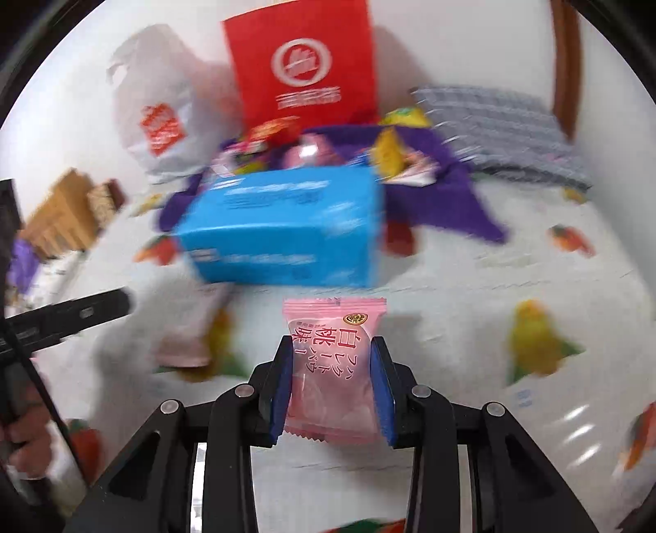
The pink candy packet at pixel (334, 349) or the spot at pixel (294, 137): which one is nearer the camera?
pink candy packet at pixel (334, 349)
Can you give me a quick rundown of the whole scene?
A black two-jaw gripper is positioned around a small pink wrapped packet over a white tablecloth with a fruit print. Behind it are a blue box, a purple cloth, assorted colorful packets, and a red bag and a white plastic bag against the wall. A folded grey patterned cloth sits at the back right, and part of a hand shows at the left edge.
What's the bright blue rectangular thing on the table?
A blue box
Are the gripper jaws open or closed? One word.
Open
How far would I have to move to get from the spot at pixel (284, 105) to the pink candy packet at pixel (334, 349) in a straight line? Measure in centimeters. Leave out the unit.
39.9
The spot at pixel (304, 442) is how far from the camera? Measure in centimeters. Leave out the unit.
11.8
